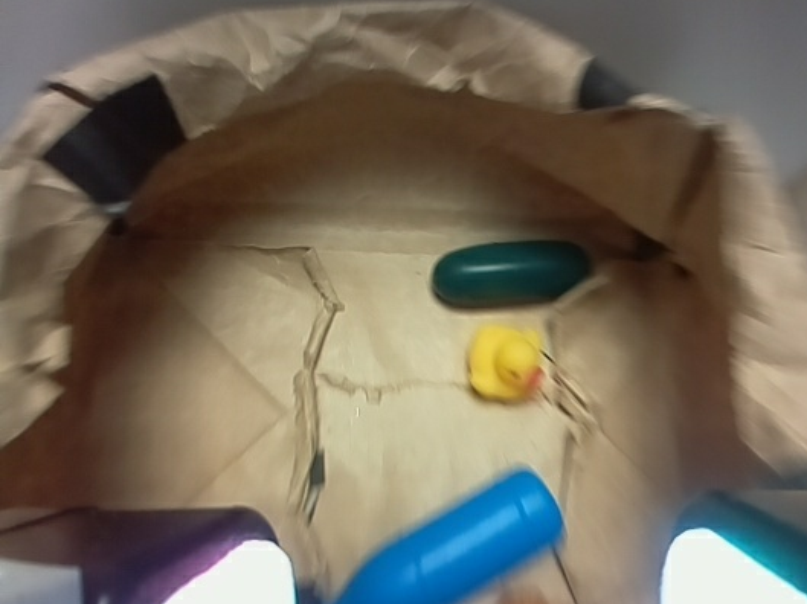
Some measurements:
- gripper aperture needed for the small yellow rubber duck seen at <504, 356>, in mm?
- Approx. 31 mm.
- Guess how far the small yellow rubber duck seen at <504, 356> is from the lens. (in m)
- Approx. 0.209 m.
